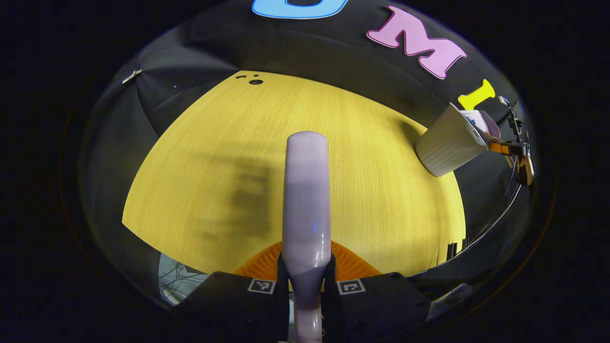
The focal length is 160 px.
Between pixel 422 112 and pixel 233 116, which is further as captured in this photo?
pixel 422 112

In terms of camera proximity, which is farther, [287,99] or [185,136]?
[287,99]

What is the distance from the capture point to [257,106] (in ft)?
1.211

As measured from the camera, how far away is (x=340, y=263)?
0.092 metres

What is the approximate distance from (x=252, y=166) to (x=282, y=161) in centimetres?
6.1

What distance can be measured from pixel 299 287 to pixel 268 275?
31mm

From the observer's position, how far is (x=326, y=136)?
363mm

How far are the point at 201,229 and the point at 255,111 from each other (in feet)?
1.112

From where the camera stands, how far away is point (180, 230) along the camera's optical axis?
7.24 inches

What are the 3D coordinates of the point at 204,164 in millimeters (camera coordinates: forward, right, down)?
(257, -199, -22)

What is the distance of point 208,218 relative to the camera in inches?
8.35

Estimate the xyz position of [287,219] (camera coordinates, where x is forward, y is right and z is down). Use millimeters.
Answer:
(109, -13, 39)

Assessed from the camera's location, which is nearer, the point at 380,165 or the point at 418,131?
the point at 380,165

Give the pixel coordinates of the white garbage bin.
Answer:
(446,147)

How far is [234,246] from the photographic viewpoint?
201 millimetres

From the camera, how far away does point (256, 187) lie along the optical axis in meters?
0.260

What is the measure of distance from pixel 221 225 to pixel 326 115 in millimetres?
406

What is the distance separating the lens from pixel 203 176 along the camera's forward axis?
24.5 centimetres
